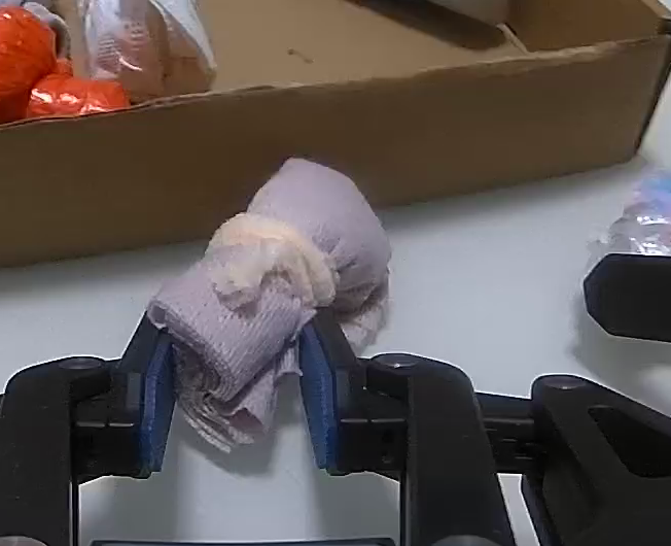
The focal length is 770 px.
Depth to the lilac sock roll at (283, 279), please. Give it in metres. Answer: 0.154
From the camera, how far is point (419, 197), in metres? Answer: 0.213
Need the farther of point (114, 384) and point (495, 206) from the camera. Answer: point (495, 206)
Tell me if point (56, 348) is nearer to the camera than 0.13 m. Return a boolean. Answer: False
Where along the depth axis is point (209, 371), counting from the camera, in metres? Answer: 0.145
At what distance from the camera does point (599, 1) appear, in metres? Answer: 0.223
the depth at point (77, 26), in metres? Answer: 0.261
Can you estimate how far the lilac sock roll at (283, 279) is from point (56, 348), in metres? Answer: 0.061
